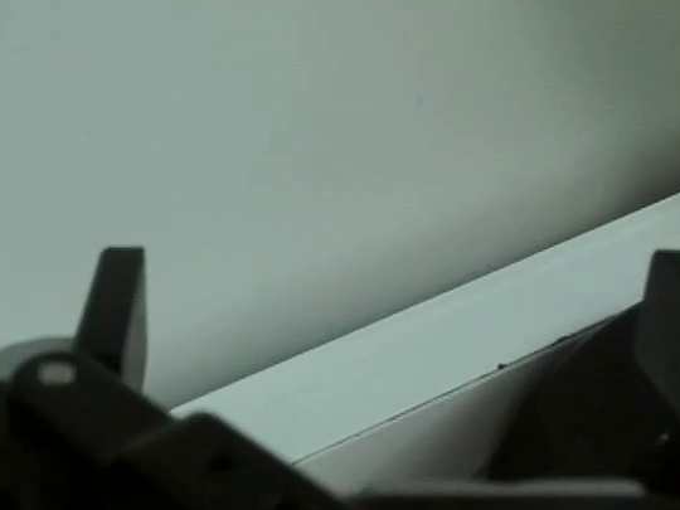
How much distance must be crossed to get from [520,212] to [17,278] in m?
0.191

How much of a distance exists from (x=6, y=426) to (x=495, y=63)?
24.5 centimetres

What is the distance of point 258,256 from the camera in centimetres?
31.4

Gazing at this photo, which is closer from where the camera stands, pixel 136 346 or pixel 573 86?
pixel 136 346

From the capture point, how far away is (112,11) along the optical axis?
24.5 centimetres

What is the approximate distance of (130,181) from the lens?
0.903 ft

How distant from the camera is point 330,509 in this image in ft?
0.284

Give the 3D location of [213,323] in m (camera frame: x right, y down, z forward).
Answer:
(-0.044, 0.023, 0.319)

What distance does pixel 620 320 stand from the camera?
0.331 meters

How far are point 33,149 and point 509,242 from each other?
0.192 meters

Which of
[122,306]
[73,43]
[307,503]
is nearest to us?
[307,503]

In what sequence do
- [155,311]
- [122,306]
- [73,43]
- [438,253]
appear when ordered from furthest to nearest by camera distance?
[438,253] → [155,311] → [73,43] → [122,306]

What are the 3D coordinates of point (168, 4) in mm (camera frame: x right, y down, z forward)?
(-48, -71, 252)

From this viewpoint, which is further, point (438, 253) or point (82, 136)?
point (438, 253)

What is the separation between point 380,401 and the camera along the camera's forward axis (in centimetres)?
31.9

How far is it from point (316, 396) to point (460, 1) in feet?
0.462

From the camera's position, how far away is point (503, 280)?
36.5 centimetres

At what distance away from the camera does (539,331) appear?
0.338m

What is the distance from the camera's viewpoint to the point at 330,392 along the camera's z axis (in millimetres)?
327

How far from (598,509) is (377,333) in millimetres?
249

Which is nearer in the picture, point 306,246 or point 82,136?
point 82,136

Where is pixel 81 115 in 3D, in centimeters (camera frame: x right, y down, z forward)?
(-7.4, -4.0, 25.6)

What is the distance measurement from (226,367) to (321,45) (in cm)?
12.1
